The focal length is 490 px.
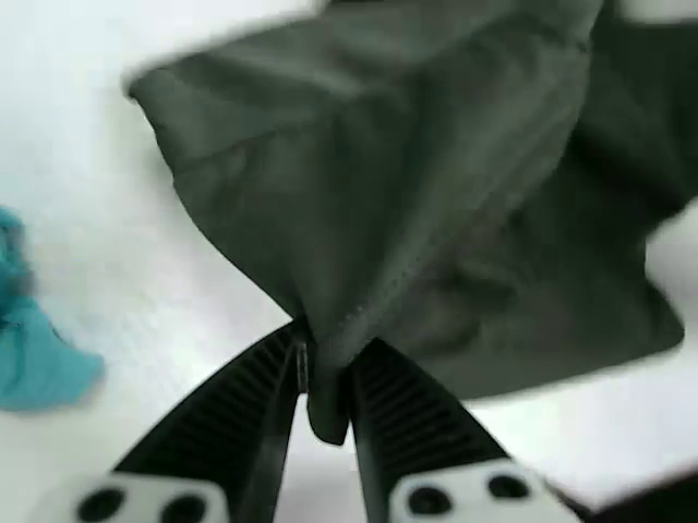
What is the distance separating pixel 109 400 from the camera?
282mm

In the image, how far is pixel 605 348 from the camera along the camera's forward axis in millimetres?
239

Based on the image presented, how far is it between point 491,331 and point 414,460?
0.166 metres

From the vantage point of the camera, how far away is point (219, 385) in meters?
0.104

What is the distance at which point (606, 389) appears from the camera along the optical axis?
256mm

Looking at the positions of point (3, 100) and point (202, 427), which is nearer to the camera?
point (202, 427)

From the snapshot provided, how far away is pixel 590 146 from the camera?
229 millimetres

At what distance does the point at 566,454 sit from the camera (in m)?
0.267

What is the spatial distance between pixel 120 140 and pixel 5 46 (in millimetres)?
71

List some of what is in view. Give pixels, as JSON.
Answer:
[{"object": "dark shirt", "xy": [414, 196]}]

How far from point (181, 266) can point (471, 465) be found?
0.690 feet

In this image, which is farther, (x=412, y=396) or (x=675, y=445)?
(x=675, y=445)

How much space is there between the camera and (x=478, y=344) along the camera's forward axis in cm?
24.1

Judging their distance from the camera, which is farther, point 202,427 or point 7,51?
point 7,51

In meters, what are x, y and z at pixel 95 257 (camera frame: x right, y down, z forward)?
(-0.134, -0.002, 0.262)

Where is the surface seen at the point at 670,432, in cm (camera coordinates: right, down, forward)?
(16.9, 9.0, 25.9)

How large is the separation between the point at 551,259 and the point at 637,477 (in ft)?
0.444

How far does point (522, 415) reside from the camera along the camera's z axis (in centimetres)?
26.3
